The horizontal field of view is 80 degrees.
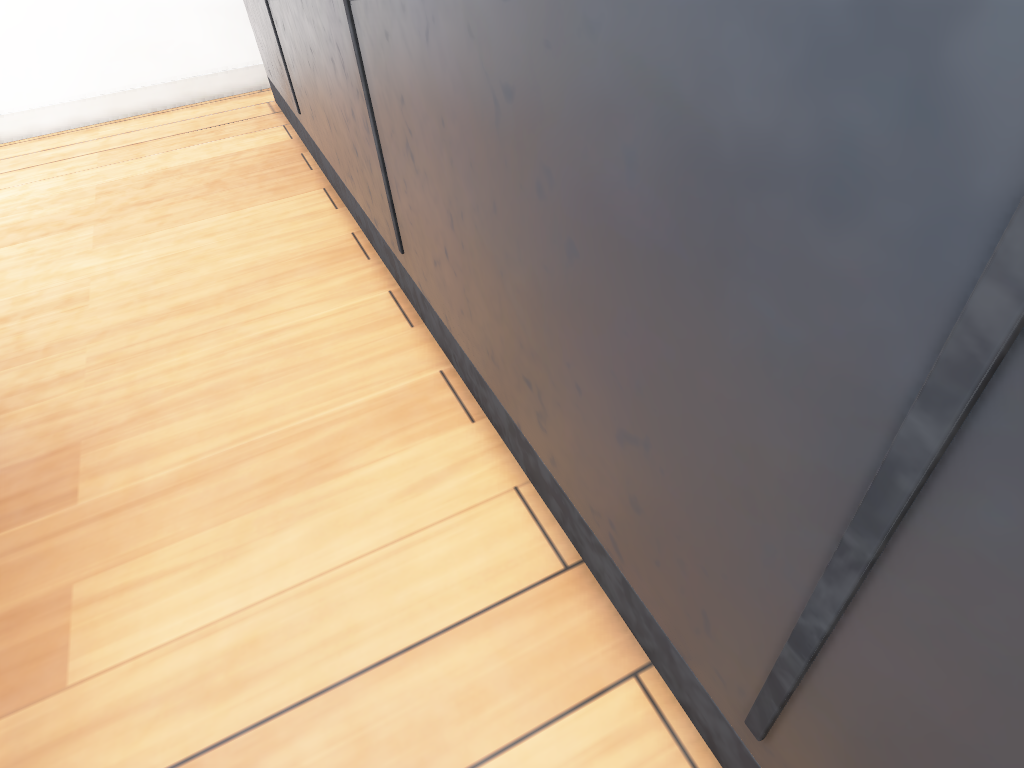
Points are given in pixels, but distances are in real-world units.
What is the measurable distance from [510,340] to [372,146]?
46.4 cm

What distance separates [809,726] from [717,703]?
124 millimetres

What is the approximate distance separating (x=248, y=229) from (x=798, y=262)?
1330 millimetres

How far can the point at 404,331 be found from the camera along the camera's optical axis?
1.028m

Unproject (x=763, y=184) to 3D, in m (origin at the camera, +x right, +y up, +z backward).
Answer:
(0.106, 0.084, -0.257)

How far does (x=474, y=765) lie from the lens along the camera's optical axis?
0.545 metres

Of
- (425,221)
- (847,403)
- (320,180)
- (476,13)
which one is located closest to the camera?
(847,403)

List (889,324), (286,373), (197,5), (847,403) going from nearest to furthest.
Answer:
(889,324), (847,403), (286,373), (197,5)

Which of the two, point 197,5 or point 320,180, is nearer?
point 320,180

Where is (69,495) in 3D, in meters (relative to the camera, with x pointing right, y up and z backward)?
(-0.594, -0.150, -0.813)

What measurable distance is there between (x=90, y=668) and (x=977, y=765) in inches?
29.78

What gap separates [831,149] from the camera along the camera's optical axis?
8.74 inches

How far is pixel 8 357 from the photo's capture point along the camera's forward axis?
105.4 centimetres

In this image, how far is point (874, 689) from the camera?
1.009 feet

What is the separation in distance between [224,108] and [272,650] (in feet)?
6.317

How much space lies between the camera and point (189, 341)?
1.051 metres

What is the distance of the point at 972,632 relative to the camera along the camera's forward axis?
9.49 inches

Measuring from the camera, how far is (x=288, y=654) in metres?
0.632

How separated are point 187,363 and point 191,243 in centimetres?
44.0

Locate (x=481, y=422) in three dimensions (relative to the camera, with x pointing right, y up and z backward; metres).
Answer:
(-0.043, -0.055, -0.859)

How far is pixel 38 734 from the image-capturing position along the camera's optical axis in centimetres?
59.1

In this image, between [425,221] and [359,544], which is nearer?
[359,544]

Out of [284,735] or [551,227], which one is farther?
[284,735]
